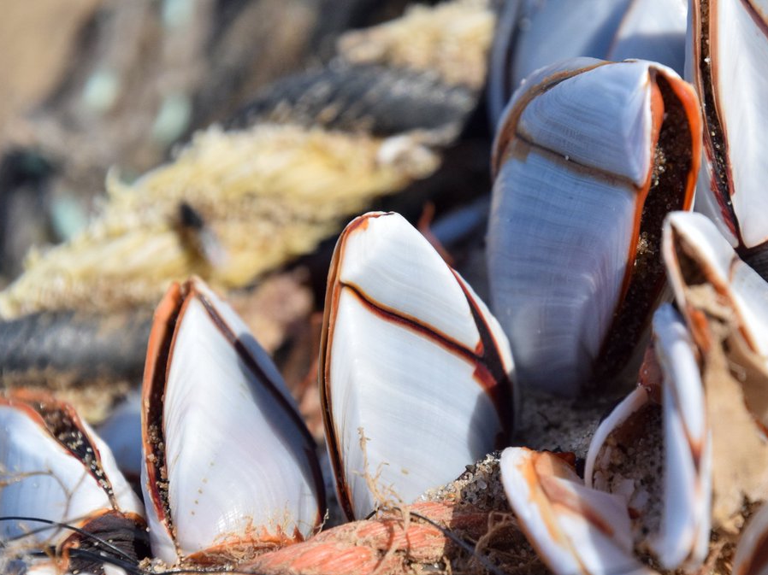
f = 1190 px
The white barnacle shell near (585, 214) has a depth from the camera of 4.4 inches.
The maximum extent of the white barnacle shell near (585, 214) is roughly 1.3 inches.
